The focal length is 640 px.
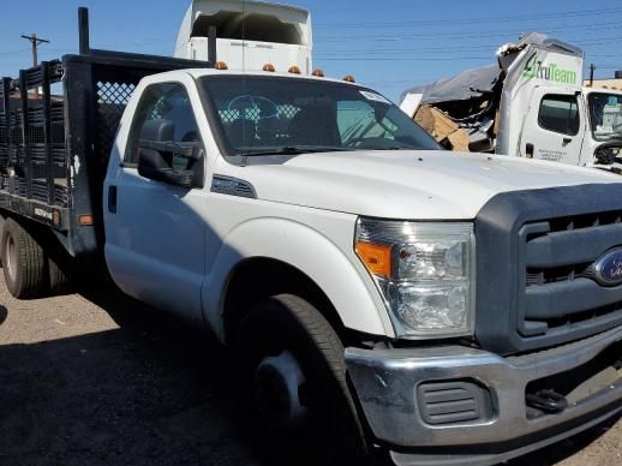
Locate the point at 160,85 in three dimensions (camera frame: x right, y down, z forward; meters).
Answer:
(-0.97, -0.95, 4.12)

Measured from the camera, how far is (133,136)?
4271 mm

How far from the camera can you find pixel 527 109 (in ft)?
33.9

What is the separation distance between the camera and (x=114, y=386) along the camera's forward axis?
13.6 ft

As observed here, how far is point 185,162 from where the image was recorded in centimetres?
348

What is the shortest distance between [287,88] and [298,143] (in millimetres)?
540

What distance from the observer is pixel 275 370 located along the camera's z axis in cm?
287

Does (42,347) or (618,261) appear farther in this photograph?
(42,347)

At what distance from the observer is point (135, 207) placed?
402 cm

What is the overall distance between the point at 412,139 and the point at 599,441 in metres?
2.07

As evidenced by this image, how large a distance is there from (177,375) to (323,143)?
189cm

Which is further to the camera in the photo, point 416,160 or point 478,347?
point 416,160

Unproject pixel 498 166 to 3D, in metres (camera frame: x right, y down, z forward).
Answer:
(0.93, -0.33, 3.16)

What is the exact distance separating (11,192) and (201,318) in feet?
11.9

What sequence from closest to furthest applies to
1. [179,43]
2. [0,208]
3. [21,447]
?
[21,447] → [0,208] → [179,43]

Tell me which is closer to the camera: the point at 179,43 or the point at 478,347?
the point at 478,347

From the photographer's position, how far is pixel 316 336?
265 centimetres

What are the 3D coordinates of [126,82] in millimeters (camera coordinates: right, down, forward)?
(-1456, -1190, 5056)

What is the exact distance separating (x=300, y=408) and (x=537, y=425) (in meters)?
0.97

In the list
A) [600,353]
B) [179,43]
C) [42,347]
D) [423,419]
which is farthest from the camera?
[179,43]

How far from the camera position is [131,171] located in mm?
4134

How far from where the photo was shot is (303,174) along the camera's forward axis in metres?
2.95

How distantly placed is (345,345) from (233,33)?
7763 mm
